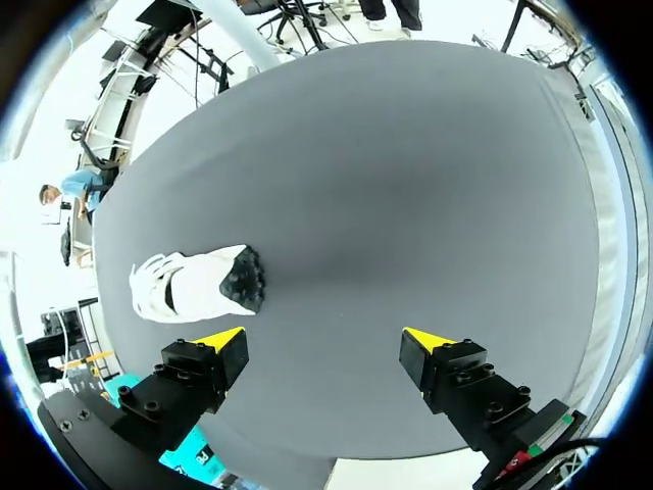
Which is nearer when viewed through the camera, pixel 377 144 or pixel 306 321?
pixel 377 144

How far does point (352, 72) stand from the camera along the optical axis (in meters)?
0.225

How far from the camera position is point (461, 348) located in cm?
6.8

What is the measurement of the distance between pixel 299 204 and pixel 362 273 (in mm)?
107

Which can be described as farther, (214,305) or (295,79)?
(295,79)

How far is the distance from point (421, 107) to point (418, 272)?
20.2 cm

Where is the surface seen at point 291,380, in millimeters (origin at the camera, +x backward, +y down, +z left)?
(-260, 182, 47)

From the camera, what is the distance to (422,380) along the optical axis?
76 mm

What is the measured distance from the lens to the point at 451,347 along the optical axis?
0.073 meters

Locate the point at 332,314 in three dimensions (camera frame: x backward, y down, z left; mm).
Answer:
(-242, 75, -9)

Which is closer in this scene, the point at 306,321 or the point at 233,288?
the point at 233,288

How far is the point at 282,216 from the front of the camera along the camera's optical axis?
0.255 m

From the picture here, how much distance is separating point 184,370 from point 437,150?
11.16 inches

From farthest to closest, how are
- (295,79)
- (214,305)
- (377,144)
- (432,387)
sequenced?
(295,79) → (377,144) → (214,305) → (432,387)

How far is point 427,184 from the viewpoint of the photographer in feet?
0.689

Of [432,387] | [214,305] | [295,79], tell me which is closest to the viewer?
[432,387]

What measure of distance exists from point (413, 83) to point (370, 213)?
0.645 feet

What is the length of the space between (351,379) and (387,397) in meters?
0.057

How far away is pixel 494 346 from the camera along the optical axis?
0.615 feet

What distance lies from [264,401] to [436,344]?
0.317 m

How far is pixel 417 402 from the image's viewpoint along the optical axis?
214mm

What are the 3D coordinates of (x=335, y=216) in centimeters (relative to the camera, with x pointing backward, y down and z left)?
(-23.8, -3.7, -1.2)

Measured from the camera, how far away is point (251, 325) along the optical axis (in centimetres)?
27.3
